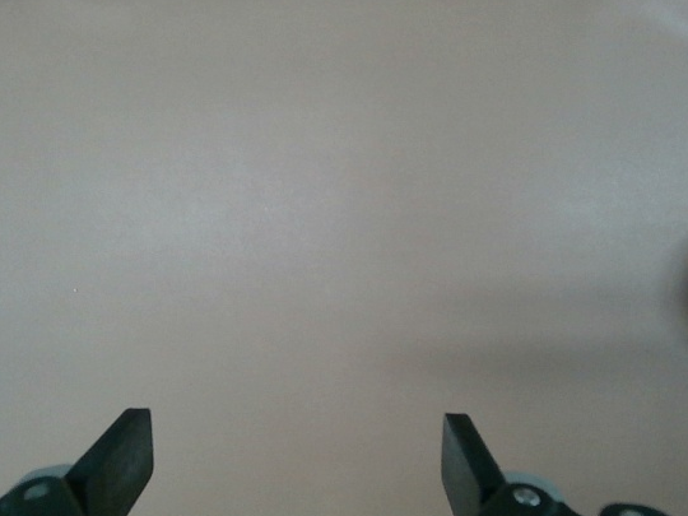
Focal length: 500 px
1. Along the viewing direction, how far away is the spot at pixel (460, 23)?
0.643 m
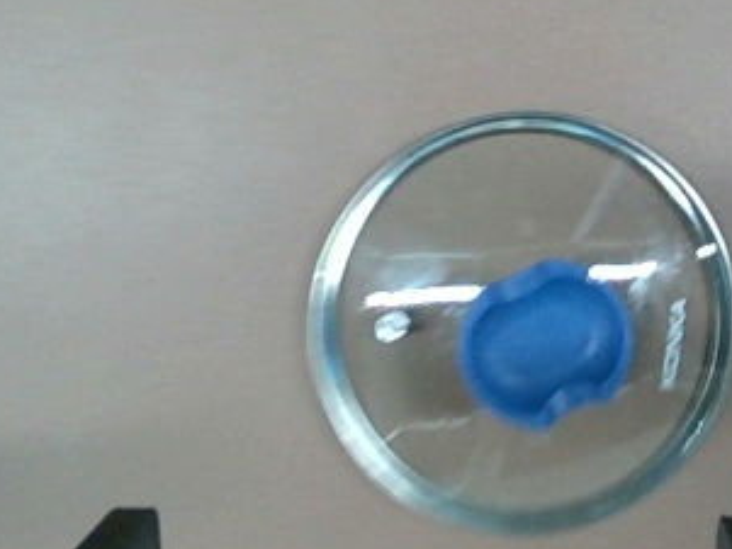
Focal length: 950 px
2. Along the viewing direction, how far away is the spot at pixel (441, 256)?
0.385 m
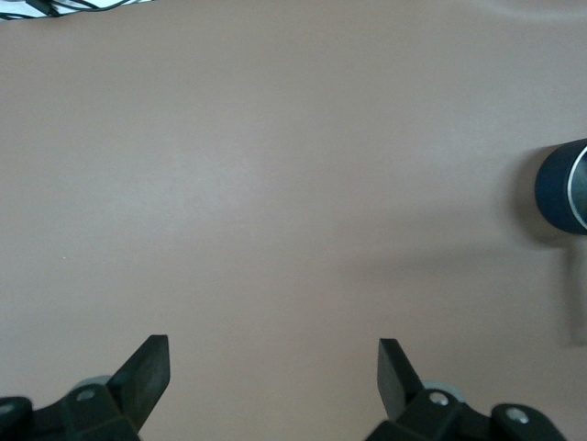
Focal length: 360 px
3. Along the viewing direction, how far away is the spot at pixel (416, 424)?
0.095 m
